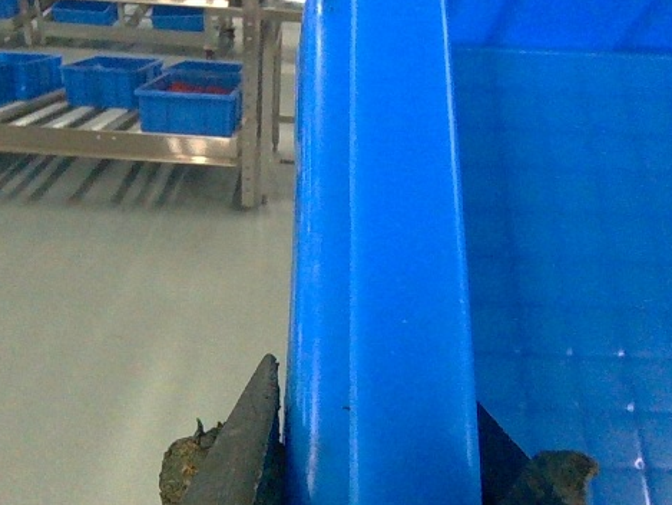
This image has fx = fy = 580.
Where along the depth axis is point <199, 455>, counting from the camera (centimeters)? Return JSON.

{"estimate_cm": 7.9}

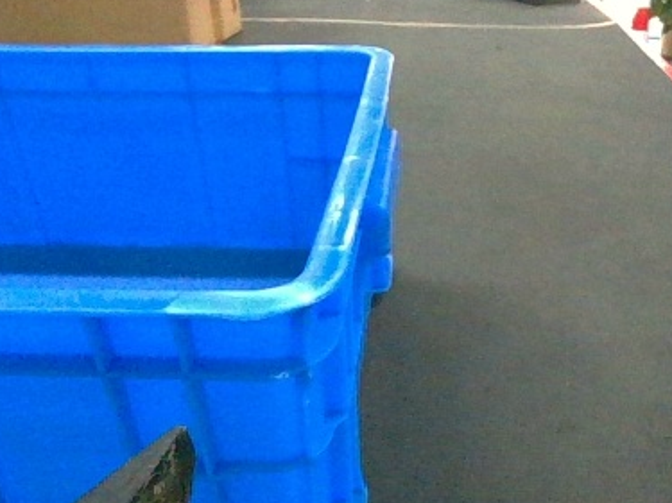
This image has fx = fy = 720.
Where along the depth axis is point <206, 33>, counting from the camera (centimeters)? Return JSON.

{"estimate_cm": 121.8}

